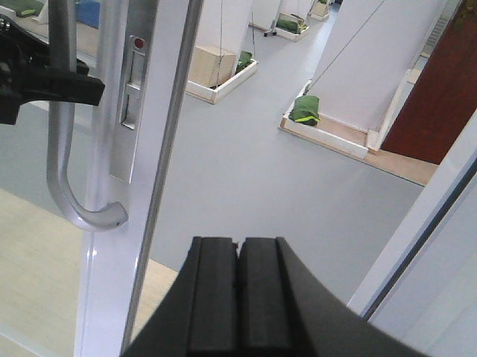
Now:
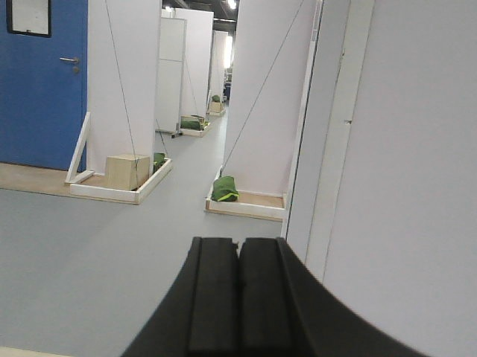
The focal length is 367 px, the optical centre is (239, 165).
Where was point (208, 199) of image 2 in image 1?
[285, 117]
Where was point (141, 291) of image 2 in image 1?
[196, 198]
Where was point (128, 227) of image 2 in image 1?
[198, 127]
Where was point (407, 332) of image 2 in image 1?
out of view
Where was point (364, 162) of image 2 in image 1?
out of view
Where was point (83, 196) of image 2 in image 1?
hidden
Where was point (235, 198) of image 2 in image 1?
[314, 123]
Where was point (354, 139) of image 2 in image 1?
out of view
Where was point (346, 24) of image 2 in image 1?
out of view
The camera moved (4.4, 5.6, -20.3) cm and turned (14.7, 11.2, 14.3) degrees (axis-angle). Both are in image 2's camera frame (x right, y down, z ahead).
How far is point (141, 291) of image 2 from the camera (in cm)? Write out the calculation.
Match in image 1: (196, 198)
Lens distortion: small
Without the rotation = (196, 198) rotated by (-14.7, -11.2, -14.3) degrees = (139, 321)
Disparity in y = 321 − 291 = 30 px
Pixels from centre = 321 − 165 = 156 px
Depth = (focal length × move down − pixels from centre × move ahead) / disparity = (367 × 5.6 − 156 × (-20.3)) / 30 = (2055.2 − (-3166.8)) / 30 = 5222 / 30 = 174.1 cm
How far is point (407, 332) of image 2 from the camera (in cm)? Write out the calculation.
Match in image 1: out of view, so can't triangulate
Depth by eye ≈ 53.4 cm
